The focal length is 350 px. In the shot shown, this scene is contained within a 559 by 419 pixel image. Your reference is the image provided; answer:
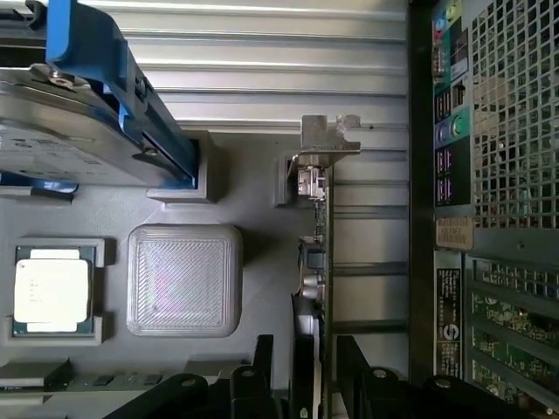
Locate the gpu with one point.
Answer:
[314,210]

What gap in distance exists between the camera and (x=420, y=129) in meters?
0.22

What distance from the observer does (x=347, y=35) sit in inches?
9.59

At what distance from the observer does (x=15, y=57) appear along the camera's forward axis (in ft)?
0.25

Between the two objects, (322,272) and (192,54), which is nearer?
(322,272)

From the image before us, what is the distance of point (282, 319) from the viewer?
0.744 feet

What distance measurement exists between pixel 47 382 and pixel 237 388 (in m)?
0.17

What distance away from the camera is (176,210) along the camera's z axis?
0.742 ft

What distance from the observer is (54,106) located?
8.8 centimetres

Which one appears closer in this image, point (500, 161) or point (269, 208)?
point (500, 161)

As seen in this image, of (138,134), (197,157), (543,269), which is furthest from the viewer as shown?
(197,157)

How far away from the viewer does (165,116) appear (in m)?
0.13

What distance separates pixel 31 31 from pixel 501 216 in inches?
7.29

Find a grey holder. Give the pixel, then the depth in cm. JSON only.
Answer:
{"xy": [210, 175], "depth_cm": 19.9}

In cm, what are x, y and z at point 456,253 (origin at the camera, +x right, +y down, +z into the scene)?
(11.5, 2.6, 22.1)

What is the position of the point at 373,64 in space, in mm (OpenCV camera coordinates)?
(68, -107, 244)

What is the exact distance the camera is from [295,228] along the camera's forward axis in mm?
230

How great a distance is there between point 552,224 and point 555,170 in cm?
2.1

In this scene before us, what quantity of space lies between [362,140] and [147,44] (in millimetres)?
163
